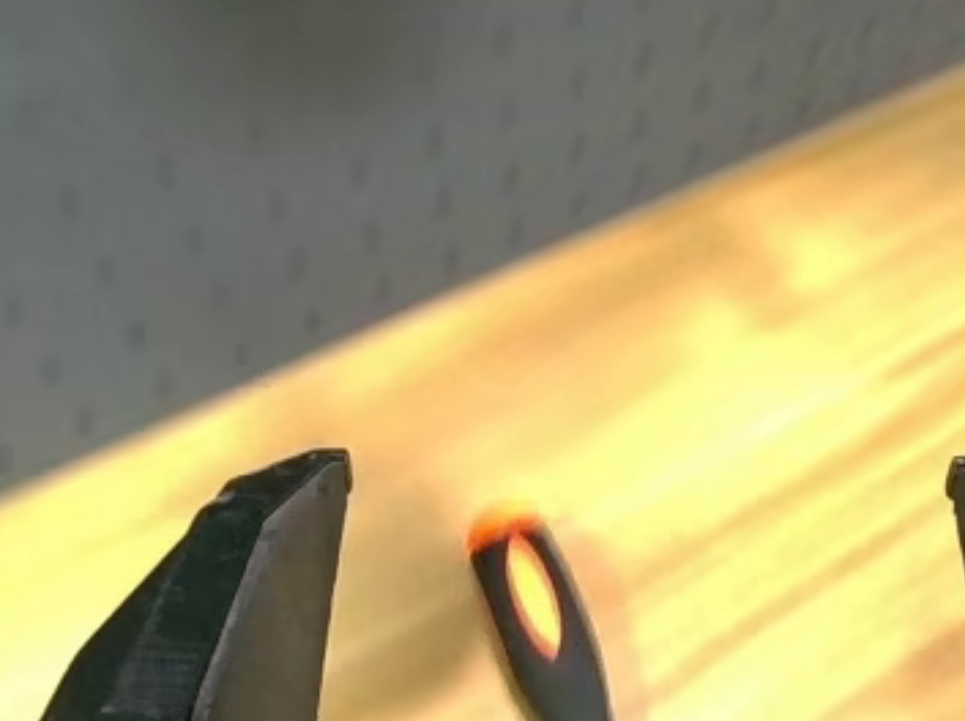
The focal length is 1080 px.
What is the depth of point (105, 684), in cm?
8.4
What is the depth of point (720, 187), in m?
0.39
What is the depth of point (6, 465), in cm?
30.0
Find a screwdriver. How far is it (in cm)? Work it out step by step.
Position in the image: (531, 594)
Edges: (525, 709), (605, 680)
Apparent size = √((605 - 525)² + (709 - 680)²) = 85 px
Actual size ≈ 2.1 cm
Distance = focal length · actual size / apparent size = 1080 · 2.1 / 85 = 26.7 cm
